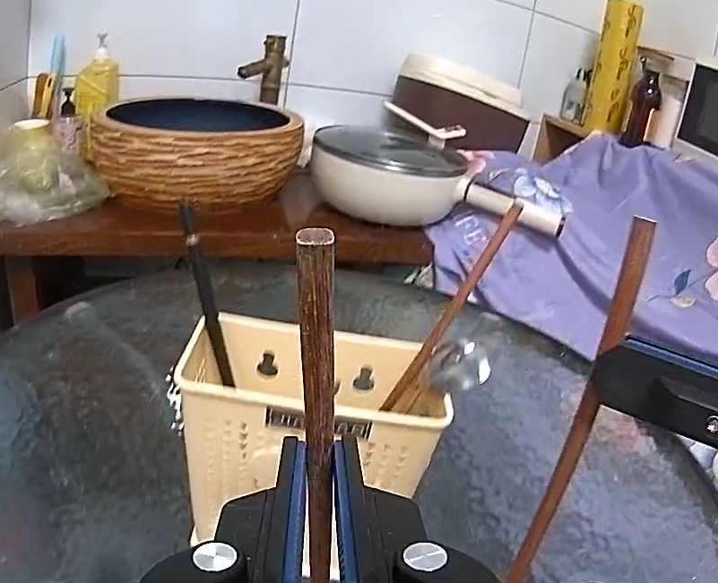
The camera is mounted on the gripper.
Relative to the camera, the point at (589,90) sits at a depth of 124.2 centimetres.
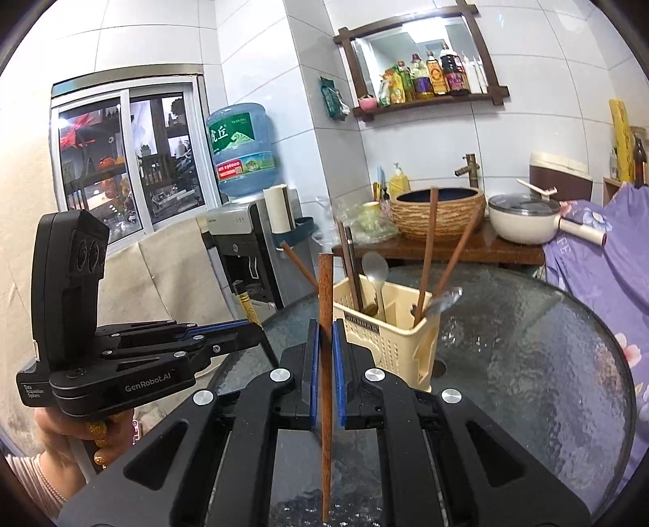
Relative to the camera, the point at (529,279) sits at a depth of 45.6 centimetres.
